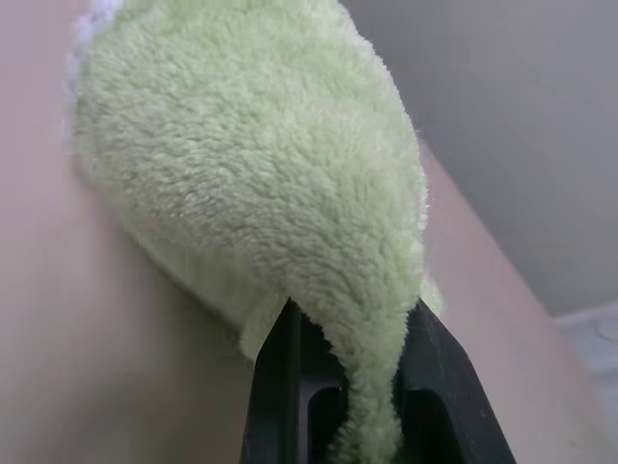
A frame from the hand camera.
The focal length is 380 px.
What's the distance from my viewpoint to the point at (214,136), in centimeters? around 6.6 centimeters
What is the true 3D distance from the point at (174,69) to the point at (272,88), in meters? around 0.021 meters
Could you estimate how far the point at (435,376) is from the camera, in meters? around 0.060 meters
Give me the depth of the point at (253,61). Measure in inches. around 2.8 inches
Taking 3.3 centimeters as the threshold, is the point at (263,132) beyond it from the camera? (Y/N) Y
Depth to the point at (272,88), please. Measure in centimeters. around 6.8 centimeters
